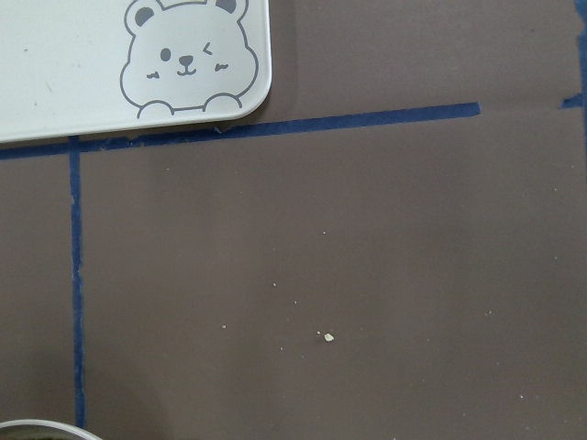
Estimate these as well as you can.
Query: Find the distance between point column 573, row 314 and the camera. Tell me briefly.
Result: 11.5 inches from the camera.
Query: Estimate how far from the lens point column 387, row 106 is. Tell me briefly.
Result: Approximately 12.5 inches.
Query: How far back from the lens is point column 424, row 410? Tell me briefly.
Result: Around 12.1 inches.
